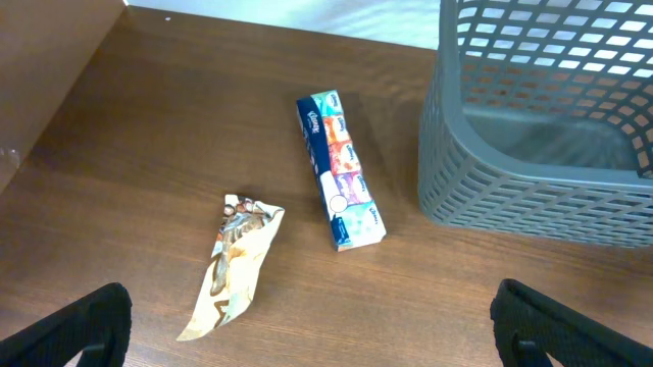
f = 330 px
Work out how far the cream snack wrapper located at (252, 218) is from the camera's viewpoint. Give it in mm. Answer: 480 mm or so.
How far to the left or right of where the gripper is pointing is the cream snack wrapper located at (252, 218)? Give it in mm. Answer: 109 mm to the left, more or less.
